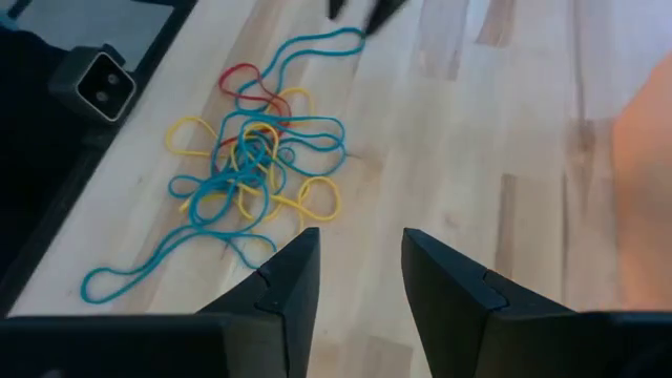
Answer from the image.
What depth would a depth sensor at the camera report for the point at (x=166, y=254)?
25.0 cm
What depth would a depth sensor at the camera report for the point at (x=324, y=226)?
25.1 cm
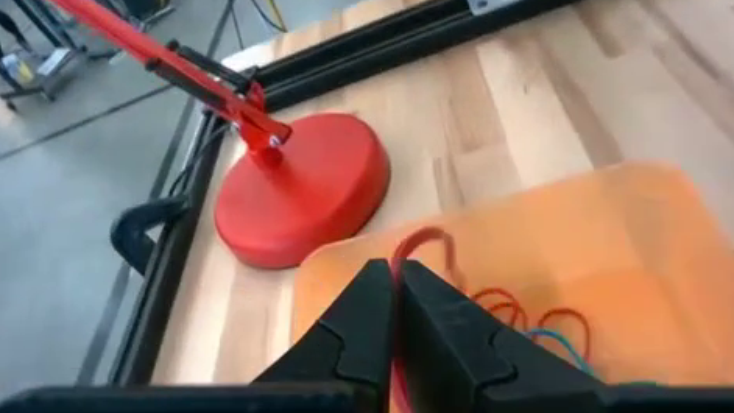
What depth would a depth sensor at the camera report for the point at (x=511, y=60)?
42.4 cm
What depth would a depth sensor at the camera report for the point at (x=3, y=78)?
352.3 cm
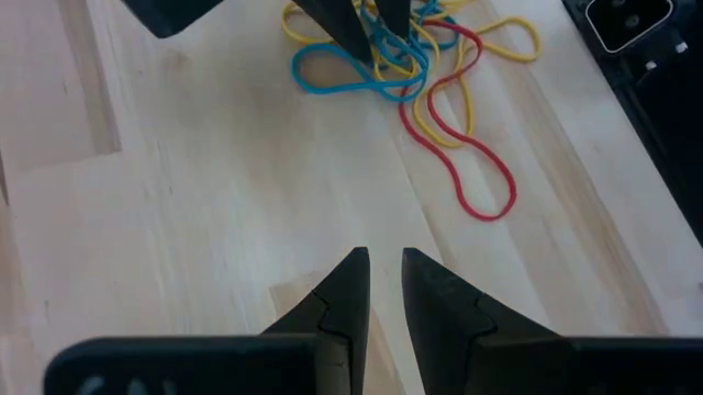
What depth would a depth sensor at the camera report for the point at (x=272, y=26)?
20.1 cm
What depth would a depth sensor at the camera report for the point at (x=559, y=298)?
19.8 cm
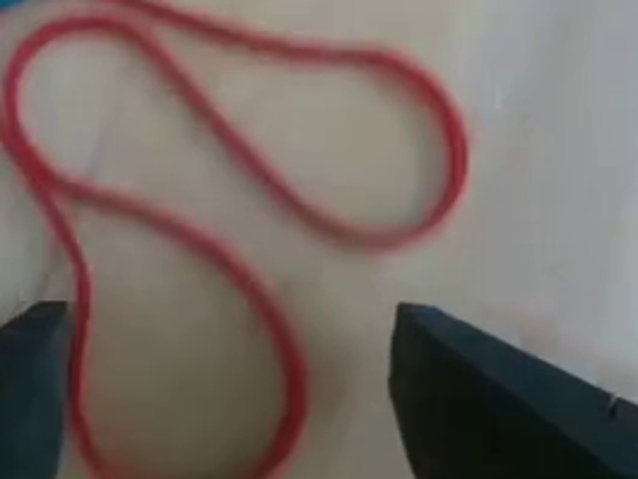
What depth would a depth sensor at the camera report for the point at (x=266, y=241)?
10.8 cm
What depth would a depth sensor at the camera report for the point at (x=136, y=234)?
10.3 cm
